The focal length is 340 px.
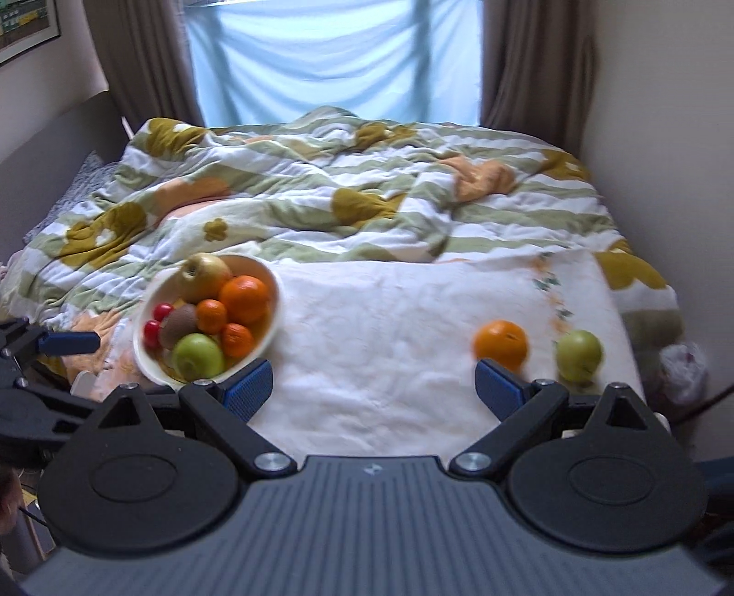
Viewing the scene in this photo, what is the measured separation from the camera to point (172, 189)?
33.20 inches

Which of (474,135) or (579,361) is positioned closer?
(579,361)

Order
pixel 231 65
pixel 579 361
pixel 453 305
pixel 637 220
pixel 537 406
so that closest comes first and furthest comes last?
pixel 537 406 < pixel 579 361 < pixel 453 305 < pixel 637 220 < pixel 231 65

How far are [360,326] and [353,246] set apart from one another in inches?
12.85

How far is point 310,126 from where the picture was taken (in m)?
1.143

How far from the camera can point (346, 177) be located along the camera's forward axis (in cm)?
95.8

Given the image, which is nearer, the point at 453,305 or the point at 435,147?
the point at 453,305

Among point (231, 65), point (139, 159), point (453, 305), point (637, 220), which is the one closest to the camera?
point (453, 305)

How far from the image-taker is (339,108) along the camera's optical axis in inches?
49.31

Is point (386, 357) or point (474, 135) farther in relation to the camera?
point (474, 135)

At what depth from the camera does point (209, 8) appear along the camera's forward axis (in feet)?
3.336

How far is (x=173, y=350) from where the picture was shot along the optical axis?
1.069 feet

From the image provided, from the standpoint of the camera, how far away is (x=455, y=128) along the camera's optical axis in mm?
1151

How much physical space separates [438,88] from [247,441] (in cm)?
155.8

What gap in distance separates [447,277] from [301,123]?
1.030 metres

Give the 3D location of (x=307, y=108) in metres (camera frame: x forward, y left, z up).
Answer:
(1.396, 0.286, 0.786)

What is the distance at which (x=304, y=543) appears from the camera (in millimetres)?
38

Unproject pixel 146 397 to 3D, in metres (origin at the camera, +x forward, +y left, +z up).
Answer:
(0.073, 0.060, -0.031)

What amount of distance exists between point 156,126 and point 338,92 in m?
0.786

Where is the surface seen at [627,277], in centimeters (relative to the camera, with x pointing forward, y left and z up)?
(49.8, -47.2, 0.7)

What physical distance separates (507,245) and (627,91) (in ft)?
2.428

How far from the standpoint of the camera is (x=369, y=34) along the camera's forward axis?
1.147 m

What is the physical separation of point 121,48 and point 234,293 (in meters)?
1.534
